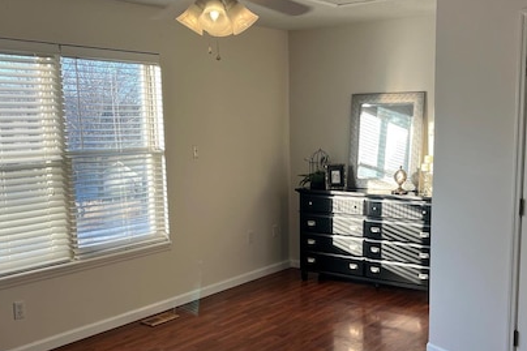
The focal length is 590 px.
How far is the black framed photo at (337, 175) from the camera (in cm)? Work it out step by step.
Edge pixels: (336, 163), (336, 189)
True span ≈ 25.3 cm
Span in pixels = 189 − 163 = 26 px
Depth = focal length × true span / span in pixels = 590 × 25.3 / 26 = 574.1 cm
